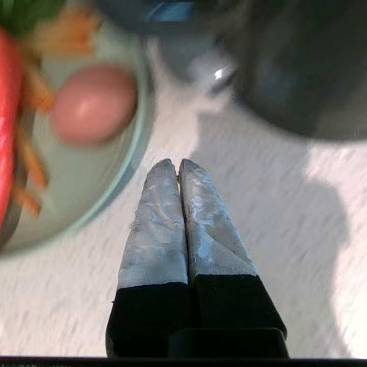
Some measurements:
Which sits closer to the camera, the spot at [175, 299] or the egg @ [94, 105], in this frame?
the spot at [175, 299]

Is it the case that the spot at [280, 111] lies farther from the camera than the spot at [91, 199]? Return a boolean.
false

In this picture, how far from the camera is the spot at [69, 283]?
~205 millimeters

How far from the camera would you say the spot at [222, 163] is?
~202 millimeters

